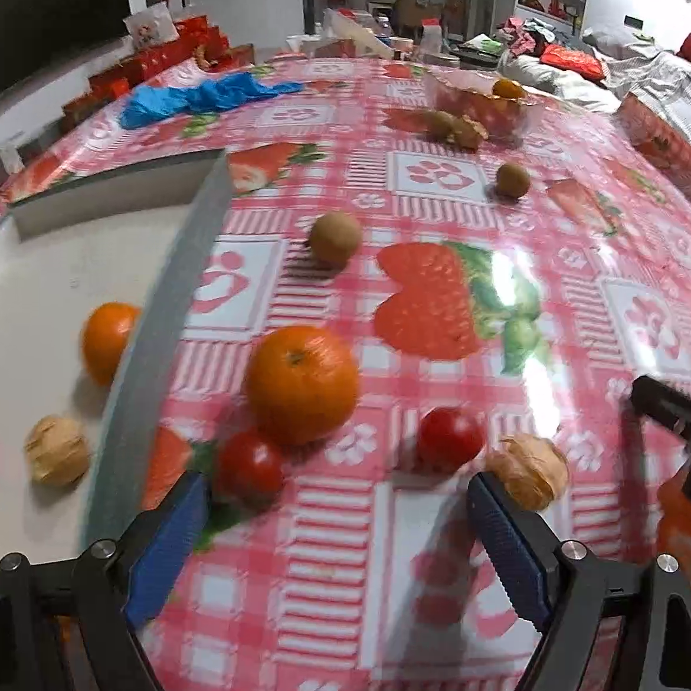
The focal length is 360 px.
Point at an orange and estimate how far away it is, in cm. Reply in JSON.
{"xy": [303, 383], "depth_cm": 10.7}
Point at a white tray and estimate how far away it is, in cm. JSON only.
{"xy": [51, 260], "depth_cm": 18.7}
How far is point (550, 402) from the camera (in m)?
0.134
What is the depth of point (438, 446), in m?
0.110
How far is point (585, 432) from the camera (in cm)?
12.7
